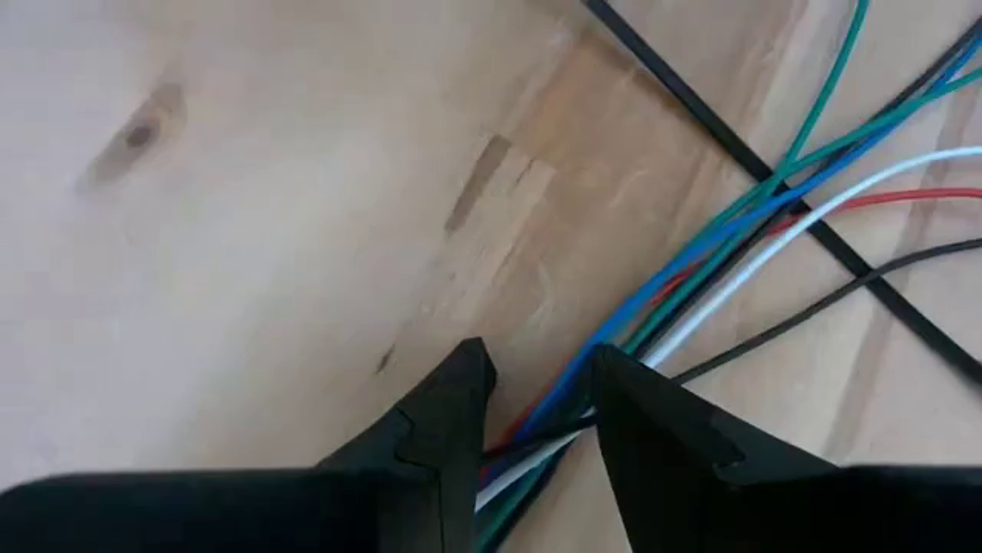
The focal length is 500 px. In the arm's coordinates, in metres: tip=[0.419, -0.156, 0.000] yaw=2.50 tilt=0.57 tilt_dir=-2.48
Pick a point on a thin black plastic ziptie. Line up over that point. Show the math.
Thin black plastic ziptie: pixel (744, 155)
Where the gripper would land: (538, 368)
Offset right in the picture ≈ 0.055 m
Offset up in the picture ≈ 0.053 m
Picture right, in the arm's axes = (cos(yaw), sin(yaw)) = (cos(2.50), sin(2.50)) = (-0.801, 0.598)
Picture up, in the arm's axes = (-sin(yaw), cos(yaw)) = (-0.598, -0.801)
Move = offset right × picture right + offset up × picture up = 0.055 × (-0.801, 0.598) + 0.053 × (-0.598, -0.801) = (-0.076, -0.010) m
Target = tip + move = (0.419, -0.156) + (-0.076, -0.010) = (0.343, -0.166) m
Distance to move = √((-0.076)² + (-0.010)²) = 0.077 m
Lined up already (within 0.02 m)? 0.077 ≥ 0.02, so no
